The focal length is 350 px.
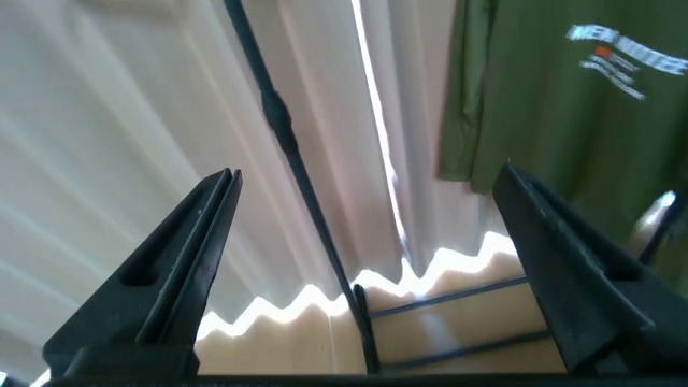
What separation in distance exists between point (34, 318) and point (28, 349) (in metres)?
0.209

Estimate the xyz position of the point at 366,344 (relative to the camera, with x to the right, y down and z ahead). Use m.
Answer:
(0.073, 0.434, 1.004)

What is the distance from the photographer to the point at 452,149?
766 mm

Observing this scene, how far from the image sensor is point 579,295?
0.344 ft

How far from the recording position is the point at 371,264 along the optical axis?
113.9 cm

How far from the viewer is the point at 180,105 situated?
2.087ft

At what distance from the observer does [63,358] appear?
0.277ft

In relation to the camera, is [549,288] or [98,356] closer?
[98,356]

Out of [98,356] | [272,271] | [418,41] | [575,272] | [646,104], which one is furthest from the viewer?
[272,271]

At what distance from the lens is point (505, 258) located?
111.5 centimetres

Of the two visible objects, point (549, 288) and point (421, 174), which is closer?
point (549, 288)

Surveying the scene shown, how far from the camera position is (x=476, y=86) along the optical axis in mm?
629

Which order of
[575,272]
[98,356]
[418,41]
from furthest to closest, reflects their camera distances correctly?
[418,41]
[575,272]
[98,356]

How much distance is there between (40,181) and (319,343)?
0.827m

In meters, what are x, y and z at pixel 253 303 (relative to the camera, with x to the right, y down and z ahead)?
(-0.299, 0.381, 1.209)

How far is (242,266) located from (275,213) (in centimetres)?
22.0

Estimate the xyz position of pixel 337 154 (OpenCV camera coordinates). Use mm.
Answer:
(-8, -88, 805)

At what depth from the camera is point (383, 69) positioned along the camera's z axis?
0.617 metres

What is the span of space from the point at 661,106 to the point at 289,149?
0.511 metres

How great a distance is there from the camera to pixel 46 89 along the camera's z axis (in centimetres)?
59.5

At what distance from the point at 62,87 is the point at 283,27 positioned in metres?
0.391

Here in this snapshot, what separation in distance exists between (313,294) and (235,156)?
62.4 centimetres
